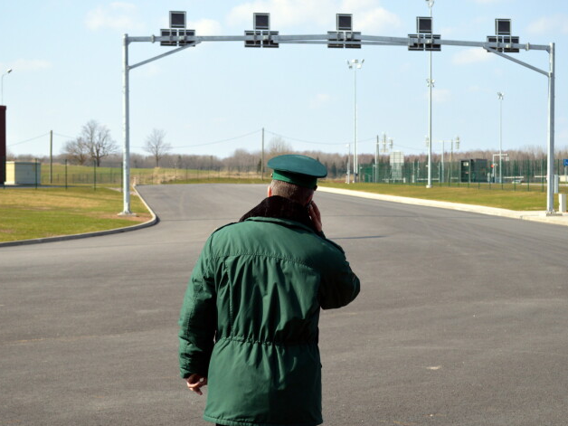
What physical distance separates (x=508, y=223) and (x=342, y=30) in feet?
30.4

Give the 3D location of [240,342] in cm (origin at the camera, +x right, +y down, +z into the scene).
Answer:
(-19, 55, 313)

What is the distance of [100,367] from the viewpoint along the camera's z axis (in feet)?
22.2

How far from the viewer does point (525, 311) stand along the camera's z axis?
9.58 meters

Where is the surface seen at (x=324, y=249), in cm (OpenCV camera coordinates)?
(18, 16, 321)

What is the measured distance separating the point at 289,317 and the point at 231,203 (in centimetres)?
3702

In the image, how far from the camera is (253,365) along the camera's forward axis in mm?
3043

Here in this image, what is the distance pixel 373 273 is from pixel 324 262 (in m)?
10.4

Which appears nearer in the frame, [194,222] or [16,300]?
[16,300]

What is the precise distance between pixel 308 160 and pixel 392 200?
1690 inches

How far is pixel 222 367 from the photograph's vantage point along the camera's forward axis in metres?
3.11

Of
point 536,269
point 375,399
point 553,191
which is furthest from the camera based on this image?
point 553,191

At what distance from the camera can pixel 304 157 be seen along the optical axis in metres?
3.36

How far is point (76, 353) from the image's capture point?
7.33 m

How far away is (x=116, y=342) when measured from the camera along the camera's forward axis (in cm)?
782

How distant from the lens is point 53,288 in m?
11.4

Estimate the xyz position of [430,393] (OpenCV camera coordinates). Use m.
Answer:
(1.18, 1.46, 5.90)

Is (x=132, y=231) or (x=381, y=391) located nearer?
(x=381, y=391)

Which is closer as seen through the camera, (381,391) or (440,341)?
(381,391)

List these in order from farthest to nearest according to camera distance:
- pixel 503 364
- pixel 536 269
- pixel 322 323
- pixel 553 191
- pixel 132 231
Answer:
pixel 553 191, pixel 132 231, pixel 536 269, pixel 322 323, pixel 503 364

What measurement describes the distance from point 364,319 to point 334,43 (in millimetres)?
19584

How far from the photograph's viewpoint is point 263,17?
26.8 metres

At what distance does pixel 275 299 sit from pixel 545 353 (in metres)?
5.03
